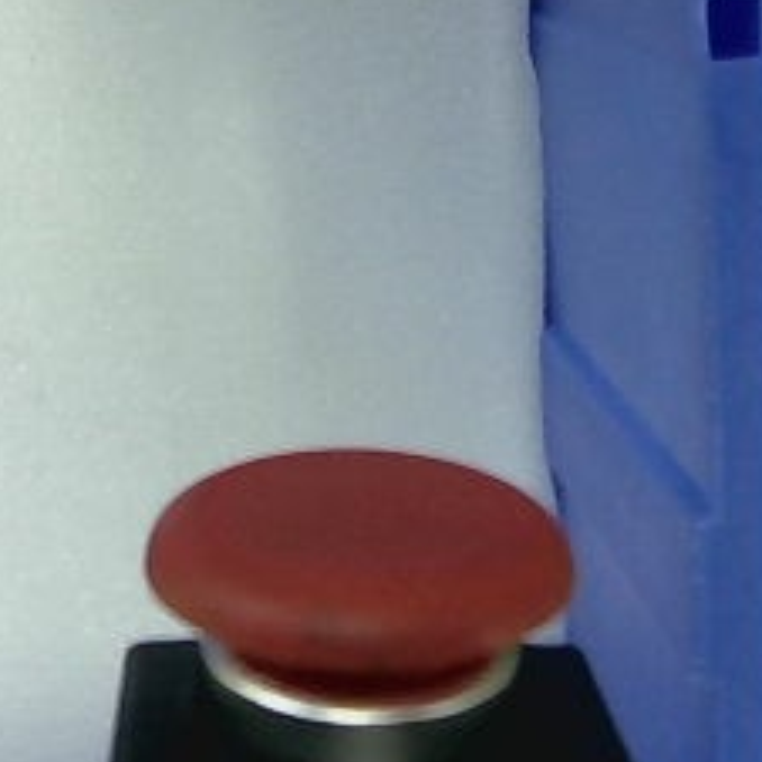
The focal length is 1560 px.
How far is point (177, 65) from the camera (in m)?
0.344
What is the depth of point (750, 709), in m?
0.262
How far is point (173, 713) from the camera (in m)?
0.139
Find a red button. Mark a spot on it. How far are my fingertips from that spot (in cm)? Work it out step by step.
Where the fingertips would meet: pixel (376, 735), depth ≈ 16.0 cm
Red button: pixel (362, 574), depth ≈ 13.2 cm
Forward = object depth - fingertip depth = 13.2 - 16.0 = -2.8 cm
Right of the fingertips ≈ -0.3 cm
Down from the fingertips ≈ -2.4 cm
Straight-line distance = sqrt(forward^2 + right^2 + down^2) = sqrt((-2.8)^2 + (-0.3)^2 + (-2.4)^2) = 3.7 cm
